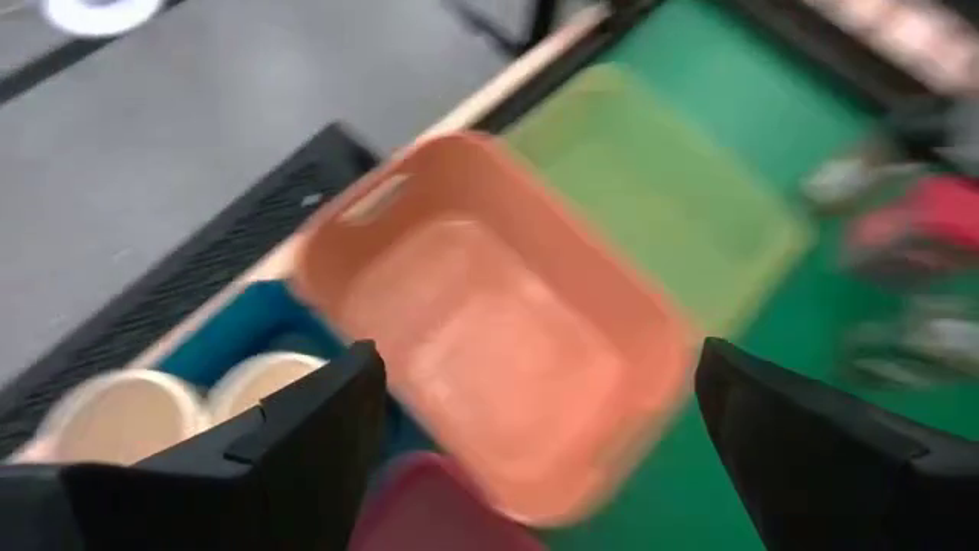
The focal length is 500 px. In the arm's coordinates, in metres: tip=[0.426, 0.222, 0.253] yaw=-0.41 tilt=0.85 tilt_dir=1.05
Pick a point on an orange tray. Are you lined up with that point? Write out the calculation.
Orange tray: pixel (536, 345)
Going straight down, the gripper lands at: (473, 471)
Error right in the picture ~ 0.044 m
Error up in the picture ~ 0.088 m
Picture right, in the arm's axes = (cos(yaw), sin(yaw)) = (cos(-0.41), sin(-0.41)) = (0.917, -0.399)
Picture up, in the arm's axes = (-sin(yaw), cos(yaw)) = (0.399, 0.917)
Move = error right * picture right + error up * picture up = 0.044 * (0.917, -0.399) + 0.088 * (0.399, 0.917) = (0.075, 0.063) m
Goal = tip + move = (0.426, 0.222) + (0.075, 0.063) = (0.501, 0.285) m
Length of the move = sqrt(0.075**2 + 0.063**2) = 0.098 m
Lined up (within 0.02 m)? 0.098 >= 0.02, so no
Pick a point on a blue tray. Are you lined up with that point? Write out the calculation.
Blue tray: pixel (263, 323)
Going straight down, the gripper lands at: (473, 471)
Error right in the picture ~ -0.126 m
Error up in the picture ~ 0.082 m
Picture right, in the arm's axes = (cos(yaw), sin(yaw)) = (cos(-0.41), sin(-0.41)) = (0.917, -0.399)
Picture up, in the arm's axes = (-sin(yaw), cos(yaw)) = (0.399, 0.917)
Move = error right * picture right + error up * picture up = -0.126 * (0.917, -0.399) + 0.082 * (0.399, 0.917) = (-0.083, 0.125) m
Goal = tip + move = (0.426, 0.222) + (-0.083, 0.125) = (0.343, 0.347) m
Length of the move = sqrt((-0.083)**2 + 0.125**2) = 0.150 m
Lined up (within 0.02 m)? 0.150 >= 0.02, so no
